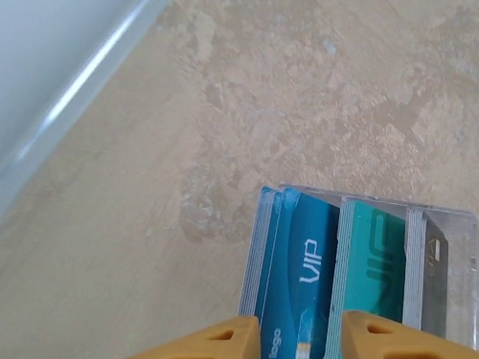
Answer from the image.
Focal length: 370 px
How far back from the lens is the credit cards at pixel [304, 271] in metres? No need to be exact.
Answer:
0.18 meters
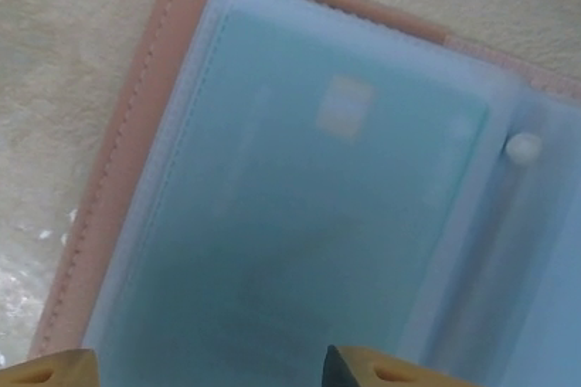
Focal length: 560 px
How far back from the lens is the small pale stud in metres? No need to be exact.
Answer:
0.11 meters
